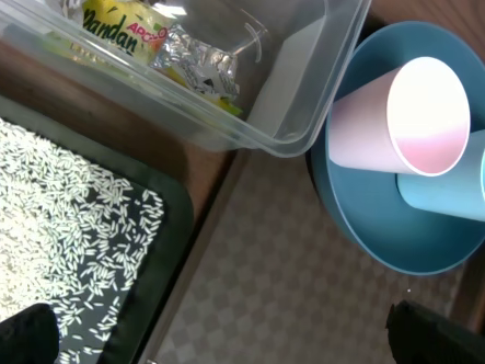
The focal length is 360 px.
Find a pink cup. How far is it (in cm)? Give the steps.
Position in the image: (389, 131)
Edge pixels: (395, 173), (405, 63)
Size in pixels = sqrt((405 - 395)^2 + (173 - 63)^2) = 110 px
Physical size ≈ 7.1 cm
Depth = focal length * physical size / size in pixels = 360 * 7.1 / 110 = 23.2 cm
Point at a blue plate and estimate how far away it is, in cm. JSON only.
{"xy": [418, 240], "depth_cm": 31.9}
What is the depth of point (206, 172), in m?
0.269
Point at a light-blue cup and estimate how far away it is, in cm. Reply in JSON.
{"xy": [457, 196], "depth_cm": 26.9}
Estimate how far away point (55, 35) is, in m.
0.151
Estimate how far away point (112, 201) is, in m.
0.242
